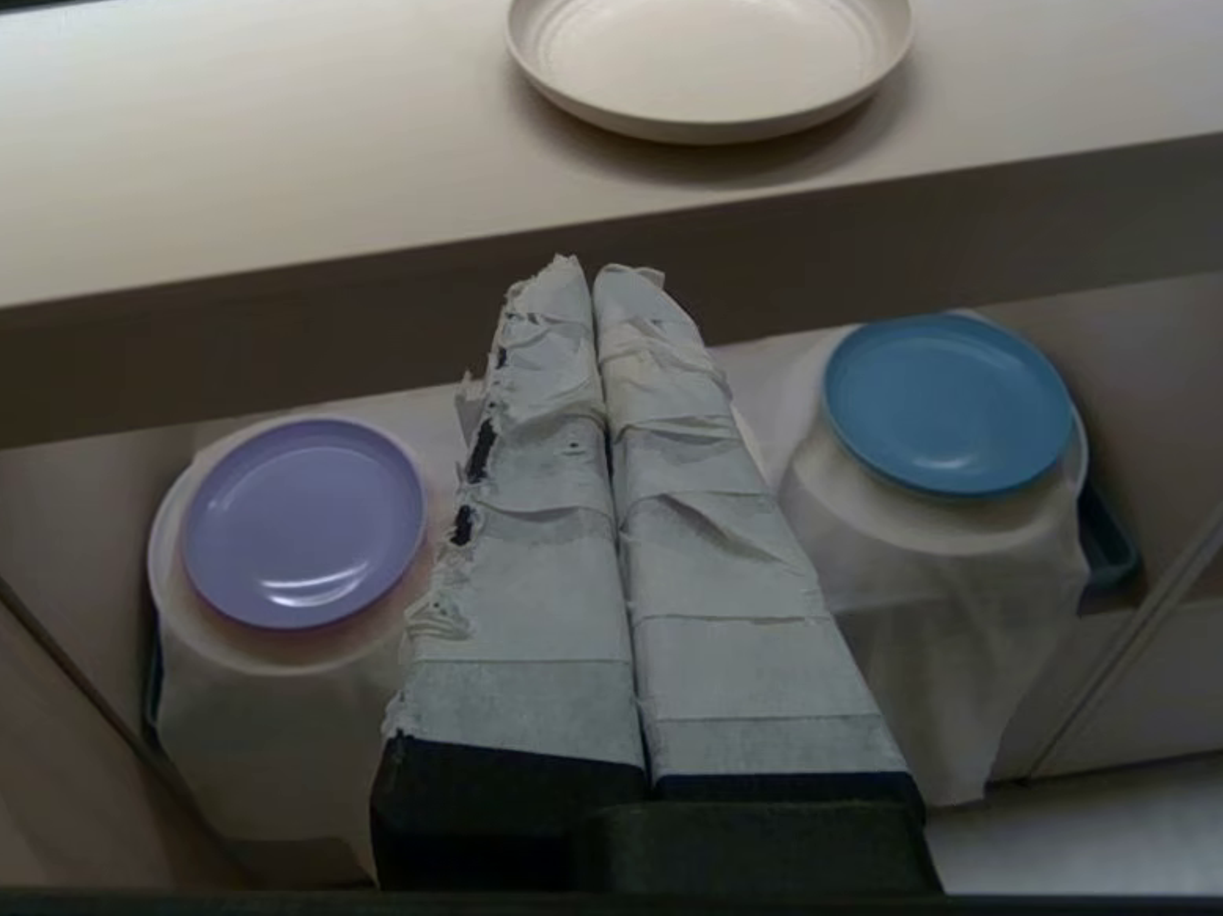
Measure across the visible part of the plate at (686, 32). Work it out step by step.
Physical size ≈ 20.0 cm
Endpoints: (506, 32), (912, 32)
Apparent size = 912 - 506 = 406 px
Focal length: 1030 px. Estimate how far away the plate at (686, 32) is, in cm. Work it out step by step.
Distance = focal length × physical size / apparent size = 1030 × 20.0 / 406 = 50.7 cm
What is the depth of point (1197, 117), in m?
0.462
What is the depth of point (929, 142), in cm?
46.5
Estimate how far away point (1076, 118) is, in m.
0.469
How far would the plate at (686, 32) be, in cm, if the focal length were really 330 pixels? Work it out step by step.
Distance = focal length × physical size / apparent size = 330 × 20.0 / 406 = 16.3 cm
